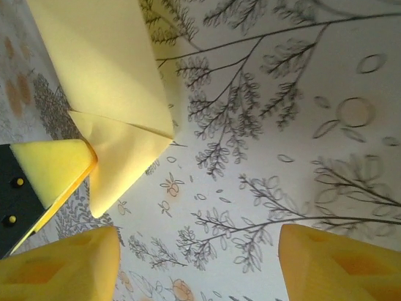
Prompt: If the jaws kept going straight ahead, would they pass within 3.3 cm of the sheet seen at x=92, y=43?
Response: nope

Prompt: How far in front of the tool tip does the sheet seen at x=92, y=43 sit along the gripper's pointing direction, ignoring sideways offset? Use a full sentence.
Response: The forward distance from the fingertips along the gripper's axis to the sheet seen at x=92, y=43 is 8.1 cm.

